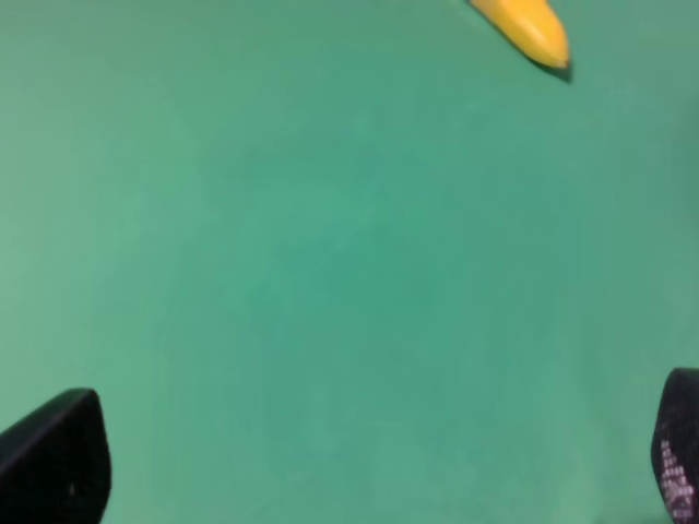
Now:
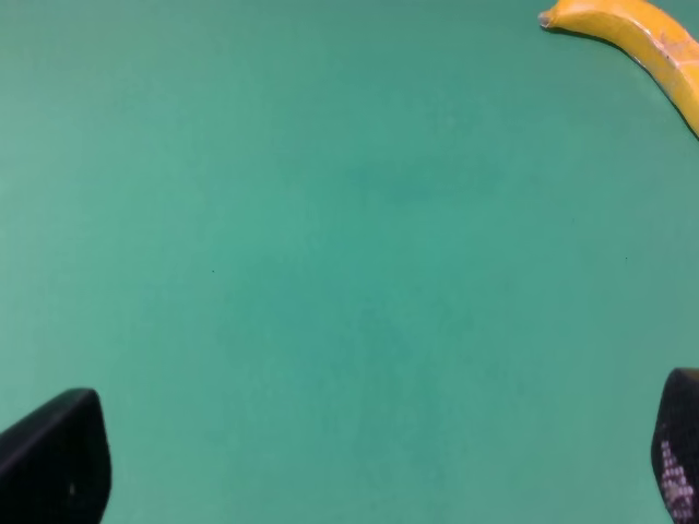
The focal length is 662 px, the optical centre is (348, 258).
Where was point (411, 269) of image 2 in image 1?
[284, 246]
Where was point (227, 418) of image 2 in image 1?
[128, 445]
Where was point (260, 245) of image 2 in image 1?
[123, 259]
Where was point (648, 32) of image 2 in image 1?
out of view
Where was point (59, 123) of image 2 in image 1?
out of view
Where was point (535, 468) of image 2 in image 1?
[442, 407]
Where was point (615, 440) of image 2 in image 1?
[508, 360]
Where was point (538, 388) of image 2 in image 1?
[429, 330]
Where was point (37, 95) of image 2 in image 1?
out of view
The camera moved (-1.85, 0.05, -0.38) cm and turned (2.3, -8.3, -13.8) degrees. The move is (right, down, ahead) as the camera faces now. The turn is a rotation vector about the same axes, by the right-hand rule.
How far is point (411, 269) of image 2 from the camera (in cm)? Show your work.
Match in image 1: (284, 246)
Lens distortion: small
Corrected for the turn = (284, 246) rotated by (-2.3, 8.3, 13.8) degrees = (381, 269)
Parallax in x = 381 - 411 = -30 px
Pixels from centre = 381 - 348 = 33 px
Depth = (focal length * move right - pixels from centre * move ahead) / parallax = (662 * (-1.85) - 33 * (-0.38)) / (-30) = (-1224.7 - (-12.54)) / (-30) = -1212.16 / (-30) = 40.4 cm
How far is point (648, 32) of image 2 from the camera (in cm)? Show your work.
Match in image 1: out of view, so can't triangulate
Estimated depth ~ 50.2 cm
